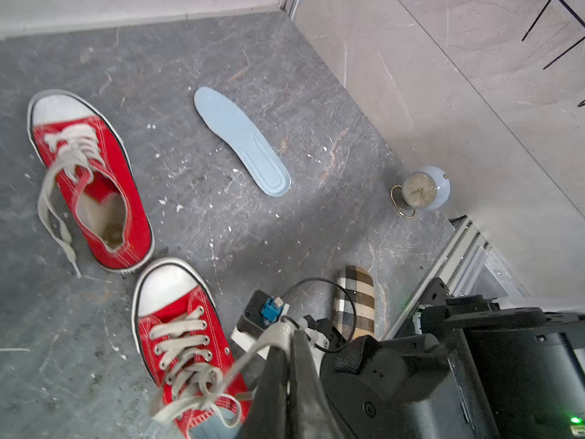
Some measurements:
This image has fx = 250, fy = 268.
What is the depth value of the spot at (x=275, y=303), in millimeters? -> 237 mm
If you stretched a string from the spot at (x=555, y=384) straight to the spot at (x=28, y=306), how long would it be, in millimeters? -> 447 mm
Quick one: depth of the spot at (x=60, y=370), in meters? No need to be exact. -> 0.26 m
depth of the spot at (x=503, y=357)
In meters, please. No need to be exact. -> 0.14 m
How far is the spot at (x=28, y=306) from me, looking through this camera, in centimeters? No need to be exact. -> 27 cm
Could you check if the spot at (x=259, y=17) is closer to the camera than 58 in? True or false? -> true
